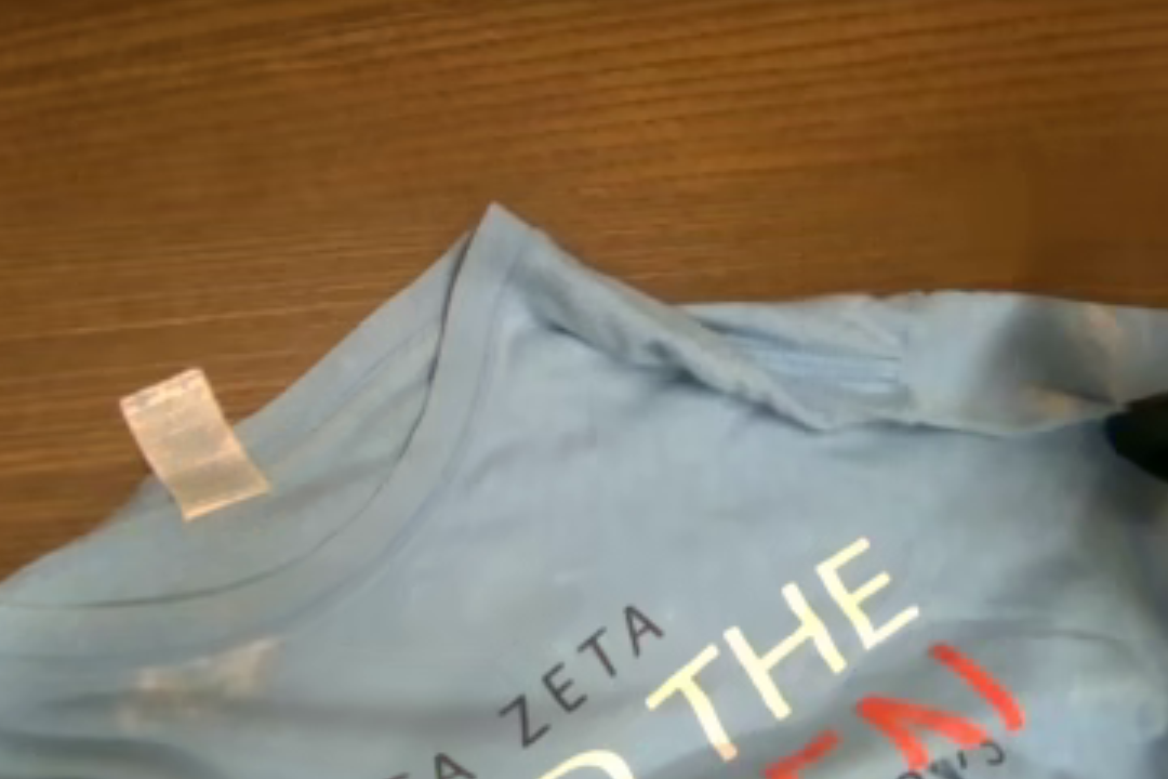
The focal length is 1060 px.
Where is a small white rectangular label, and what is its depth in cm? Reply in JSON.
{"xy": [173, 413], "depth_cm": 32.5}
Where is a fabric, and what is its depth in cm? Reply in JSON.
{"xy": [504, 761], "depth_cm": 31.9}
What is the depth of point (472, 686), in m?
0.321
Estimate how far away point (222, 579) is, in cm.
31.3
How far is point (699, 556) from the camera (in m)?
0.342
